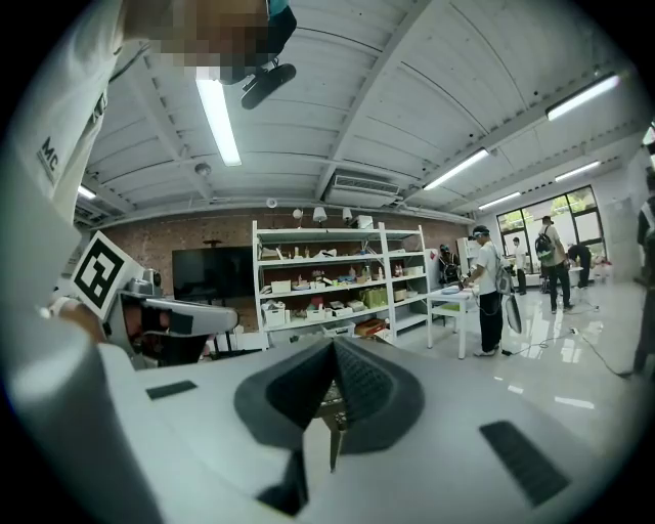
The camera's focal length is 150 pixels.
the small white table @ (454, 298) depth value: 1.51 meters
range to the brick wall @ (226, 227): 2.37 meters
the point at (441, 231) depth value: 4.12 meters
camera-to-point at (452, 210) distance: 3.81 meters
